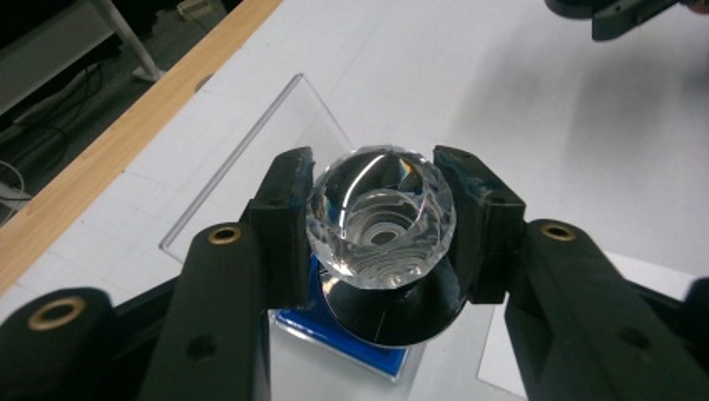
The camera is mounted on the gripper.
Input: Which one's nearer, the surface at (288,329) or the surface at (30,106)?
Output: the surface at (288,329)
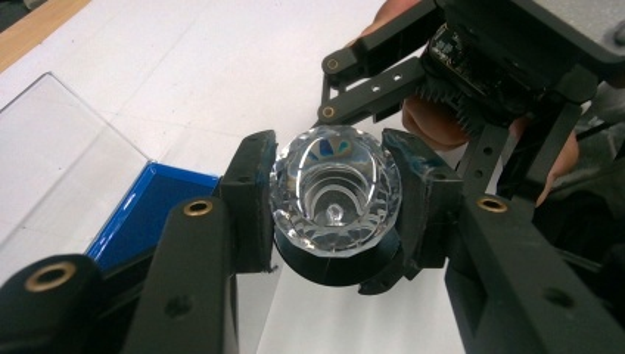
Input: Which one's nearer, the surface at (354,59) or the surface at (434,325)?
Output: the surface at (354,59)
